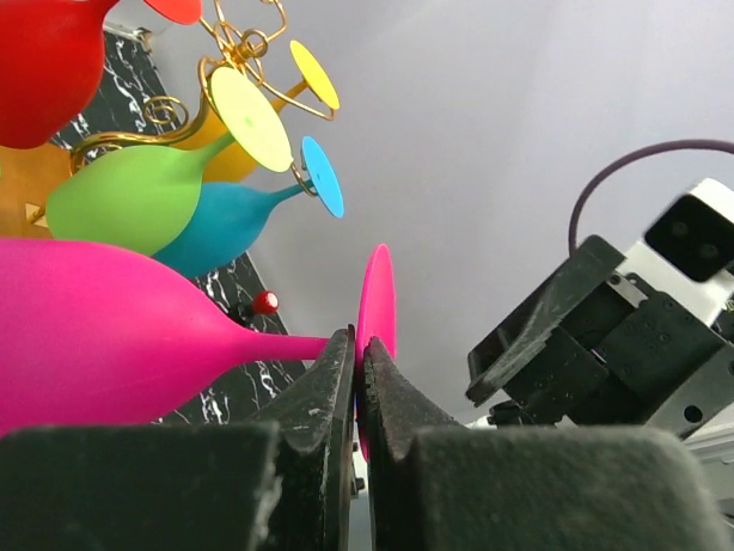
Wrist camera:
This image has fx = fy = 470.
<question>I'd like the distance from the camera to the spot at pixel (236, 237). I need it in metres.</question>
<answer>0.414 metres</answer>
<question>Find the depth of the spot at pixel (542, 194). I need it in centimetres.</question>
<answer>71.4 centimetres</answer>
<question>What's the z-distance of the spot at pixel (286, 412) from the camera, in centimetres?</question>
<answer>8.2 centimetres</answer>
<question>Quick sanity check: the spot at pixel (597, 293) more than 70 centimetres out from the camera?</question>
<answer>no</answer>
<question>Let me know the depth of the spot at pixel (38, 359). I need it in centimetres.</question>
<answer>11.5 centimetres</answer>
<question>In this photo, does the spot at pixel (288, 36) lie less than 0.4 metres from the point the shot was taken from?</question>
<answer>no</answer>
